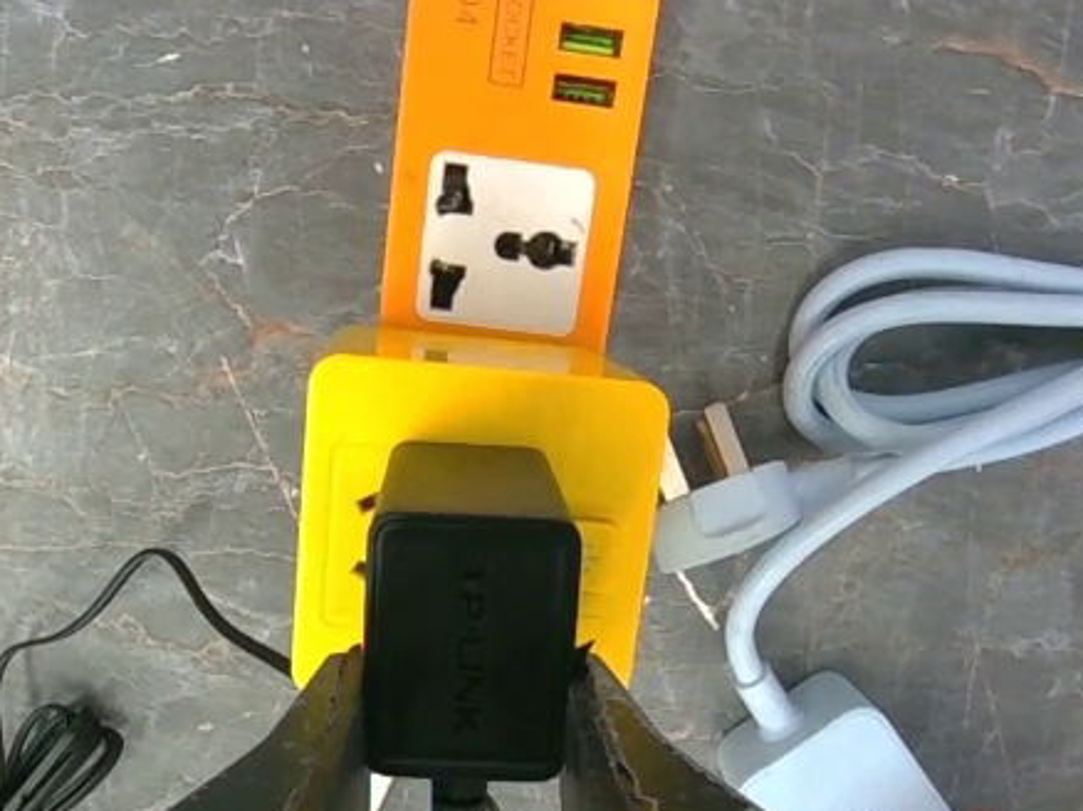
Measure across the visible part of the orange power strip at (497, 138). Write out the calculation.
Real size ≈ 4.7 cm
Edge pixels: (400, 127), (633, 154)
Size in pixels = √((633 − 400)² + (154 − 127)²) = 235 px
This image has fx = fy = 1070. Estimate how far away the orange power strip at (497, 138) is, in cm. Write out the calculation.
Depth = focal length × real size / size in pixels = 1070 × 4.7 / 235 = 21.4 cm
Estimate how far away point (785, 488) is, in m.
0.244
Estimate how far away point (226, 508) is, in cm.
26.5
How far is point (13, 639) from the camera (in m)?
0.272
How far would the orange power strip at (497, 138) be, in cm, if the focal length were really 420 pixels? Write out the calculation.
Depth = focal length × real size / size in pixels = 420 × 4.7 / 235 = 8.4 cm
